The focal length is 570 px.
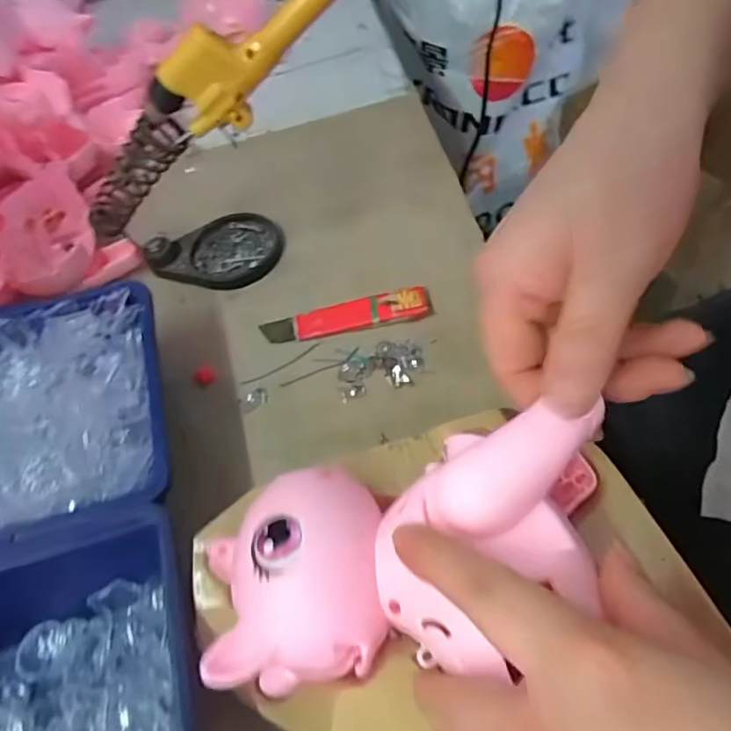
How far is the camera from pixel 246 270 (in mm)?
394

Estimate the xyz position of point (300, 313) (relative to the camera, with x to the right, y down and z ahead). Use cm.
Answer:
(-4.2, -3.4, 37.1)

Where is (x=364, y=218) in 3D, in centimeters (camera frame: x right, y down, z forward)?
(-0.1, -10.7, 41.1)

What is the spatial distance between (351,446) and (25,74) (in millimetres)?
437

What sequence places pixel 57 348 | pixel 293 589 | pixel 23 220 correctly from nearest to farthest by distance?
pixel 293 589
pixel 57 348
pixel 23 220

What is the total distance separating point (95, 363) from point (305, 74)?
0.375 metres

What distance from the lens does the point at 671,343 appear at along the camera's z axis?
7.69 inches

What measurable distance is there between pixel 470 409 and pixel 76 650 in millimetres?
222

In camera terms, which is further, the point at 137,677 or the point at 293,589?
the point at 137,677

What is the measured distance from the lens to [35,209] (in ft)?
1.465

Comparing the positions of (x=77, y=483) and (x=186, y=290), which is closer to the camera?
(x=77, y=483)

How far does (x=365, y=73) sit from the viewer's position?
54.6 centimetres

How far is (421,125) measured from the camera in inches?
17.49

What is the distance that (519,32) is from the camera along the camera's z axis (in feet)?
2.153

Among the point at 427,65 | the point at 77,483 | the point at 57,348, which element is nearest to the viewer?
the point at 77,483

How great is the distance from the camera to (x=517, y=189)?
852 mm

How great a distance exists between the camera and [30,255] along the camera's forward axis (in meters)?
0.406

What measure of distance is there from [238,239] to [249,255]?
2.3 cm

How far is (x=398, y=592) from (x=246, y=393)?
0.589 feet

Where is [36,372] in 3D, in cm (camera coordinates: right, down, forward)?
(-17.7, 0.4, 30.5)

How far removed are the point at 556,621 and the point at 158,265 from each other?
1.161 ft

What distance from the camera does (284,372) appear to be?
344 millimetres

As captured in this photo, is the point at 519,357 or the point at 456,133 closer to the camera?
the point at 519,357
